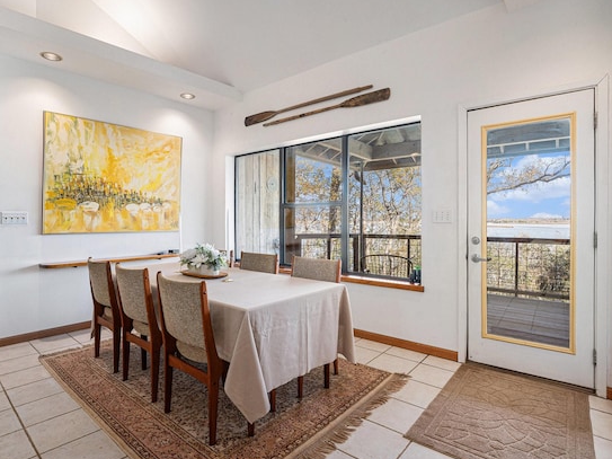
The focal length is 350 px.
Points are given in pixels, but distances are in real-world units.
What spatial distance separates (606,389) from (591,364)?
16 centimetres

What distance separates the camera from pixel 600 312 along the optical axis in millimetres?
2395

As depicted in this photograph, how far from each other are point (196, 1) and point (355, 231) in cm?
284

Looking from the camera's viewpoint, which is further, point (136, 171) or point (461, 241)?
point (136, 171)

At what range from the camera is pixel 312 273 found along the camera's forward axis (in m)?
2.83

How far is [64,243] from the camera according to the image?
3651 millimetres

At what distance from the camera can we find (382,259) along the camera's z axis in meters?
3.64

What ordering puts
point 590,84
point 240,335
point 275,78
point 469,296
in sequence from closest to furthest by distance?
point 240,335 < point 590,84 < point 469,296 < point 275,78

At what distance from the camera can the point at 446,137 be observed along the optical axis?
2.97m

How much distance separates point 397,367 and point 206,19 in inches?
152

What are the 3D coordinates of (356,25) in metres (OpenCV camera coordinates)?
(0.47, -1.89, 3.25)

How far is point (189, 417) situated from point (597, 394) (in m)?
2.64

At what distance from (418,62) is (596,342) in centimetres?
254

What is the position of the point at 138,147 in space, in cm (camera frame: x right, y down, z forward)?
(-203, -100, 419)

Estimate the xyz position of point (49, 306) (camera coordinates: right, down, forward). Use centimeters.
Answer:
(-264, 79, 354)

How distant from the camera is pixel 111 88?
3962mm

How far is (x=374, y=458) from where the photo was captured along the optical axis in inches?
69.3

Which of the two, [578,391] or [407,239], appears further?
[407,239]

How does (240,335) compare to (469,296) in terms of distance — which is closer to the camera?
(240,335)

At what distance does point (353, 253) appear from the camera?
12.5 ft

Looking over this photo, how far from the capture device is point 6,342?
3.25 m

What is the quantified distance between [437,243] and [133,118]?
3691 millimetres

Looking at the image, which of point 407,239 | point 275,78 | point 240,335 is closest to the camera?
point 240,335
